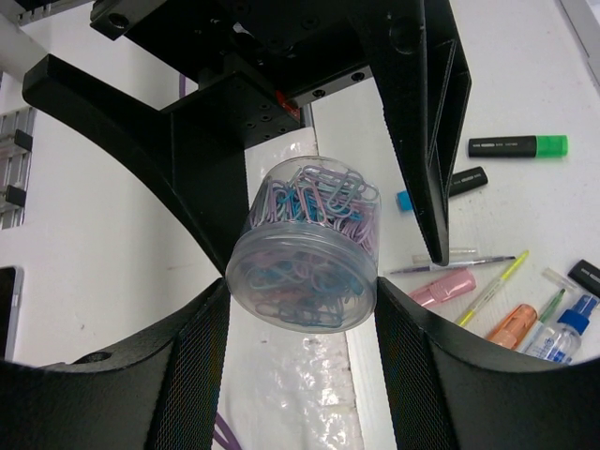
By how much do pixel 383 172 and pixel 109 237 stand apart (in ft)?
1.359

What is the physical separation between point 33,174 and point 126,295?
1.024ft

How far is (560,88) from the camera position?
45.1 centimetres

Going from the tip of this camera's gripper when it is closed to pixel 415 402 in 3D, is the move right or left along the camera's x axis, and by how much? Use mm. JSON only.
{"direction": "right", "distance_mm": 27}

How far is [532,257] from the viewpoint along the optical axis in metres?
0.407

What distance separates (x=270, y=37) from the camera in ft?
0.442

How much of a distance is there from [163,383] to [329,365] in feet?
1.233

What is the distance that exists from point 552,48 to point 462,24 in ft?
0.392

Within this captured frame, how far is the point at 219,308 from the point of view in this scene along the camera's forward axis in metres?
0.121

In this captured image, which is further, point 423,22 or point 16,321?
point 16,321

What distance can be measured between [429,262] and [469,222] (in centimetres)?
6.7

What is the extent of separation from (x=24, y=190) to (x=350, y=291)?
2.326 feet

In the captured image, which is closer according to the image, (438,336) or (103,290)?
(438,336)

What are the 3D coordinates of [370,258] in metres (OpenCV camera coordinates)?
(0.024, 0.010, 0.138)

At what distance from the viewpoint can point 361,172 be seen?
486 mm

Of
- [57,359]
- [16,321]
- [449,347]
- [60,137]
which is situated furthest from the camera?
[60,137]

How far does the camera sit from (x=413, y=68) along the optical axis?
4.01 inches

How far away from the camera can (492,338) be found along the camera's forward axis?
1.259 ft

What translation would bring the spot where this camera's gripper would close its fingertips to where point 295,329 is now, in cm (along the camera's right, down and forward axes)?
(-0.4, 2.4, 0.7)

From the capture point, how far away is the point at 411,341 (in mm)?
91

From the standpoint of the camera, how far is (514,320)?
38.6 cm

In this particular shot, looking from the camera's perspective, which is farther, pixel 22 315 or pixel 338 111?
pixel 22 315

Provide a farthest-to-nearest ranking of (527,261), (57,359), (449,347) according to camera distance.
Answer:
(57,359) → (527,261) → (449,347)

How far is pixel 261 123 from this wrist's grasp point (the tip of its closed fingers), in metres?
0.082

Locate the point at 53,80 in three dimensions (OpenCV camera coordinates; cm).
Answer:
(-8.4, -5.0, 12.1)

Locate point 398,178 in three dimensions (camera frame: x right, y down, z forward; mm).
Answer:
(117, -67, 471)

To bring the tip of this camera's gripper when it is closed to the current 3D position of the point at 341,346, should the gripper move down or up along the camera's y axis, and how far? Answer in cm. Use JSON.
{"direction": "down", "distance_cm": 11.6}
